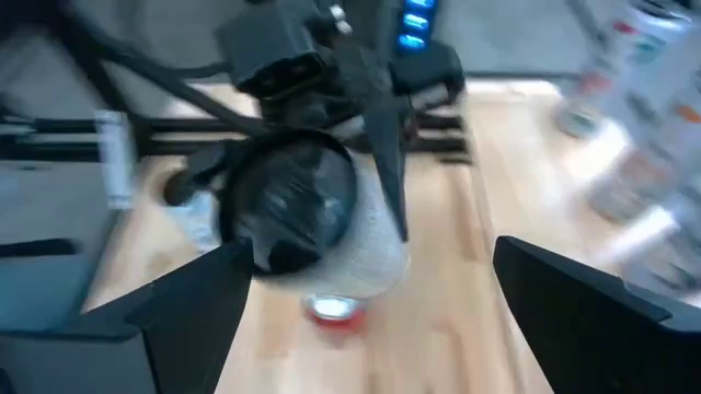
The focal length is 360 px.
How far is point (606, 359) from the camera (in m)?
0.068
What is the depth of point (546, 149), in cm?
43.1
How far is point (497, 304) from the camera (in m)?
0.469
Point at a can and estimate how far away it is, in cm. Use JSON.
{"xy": [653, 23], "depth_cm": 31.7}
